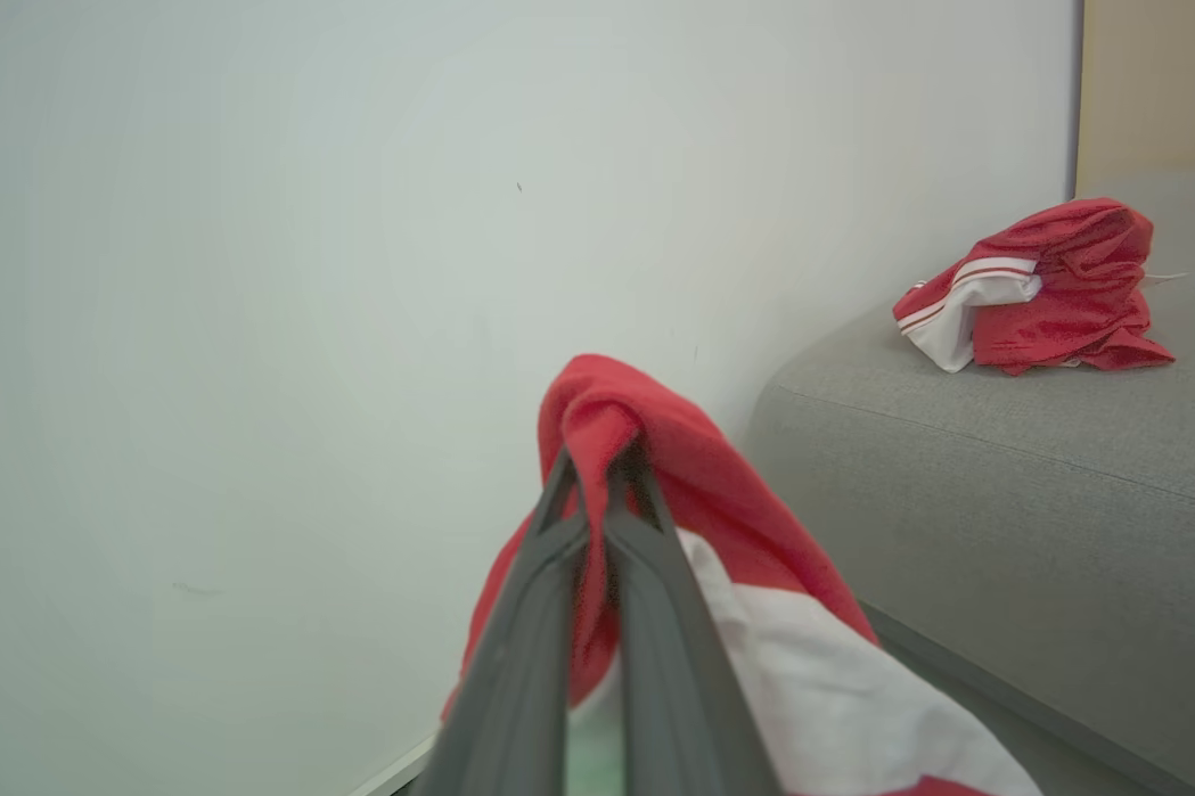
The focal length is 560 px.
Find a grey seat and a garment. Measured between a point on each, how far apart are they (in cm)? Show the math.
Grey seat: at (1058, 514), depth ≈ 40.7 cm
Garment: at (1078, 322), depth ≈ 44.5 cm
Difference in the image plane ≈ 16.1 cm
Depth difference = 44.5 − 40.7 = 3.8 cm
Total distance = √(difference in the image plane² + depth difference²) = √(16.1² + 3.8²) = 16.5 cm
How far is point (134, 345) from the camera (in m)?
0.397
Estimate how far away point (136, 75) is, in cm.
36.3
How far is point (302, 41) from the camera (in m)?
0.412
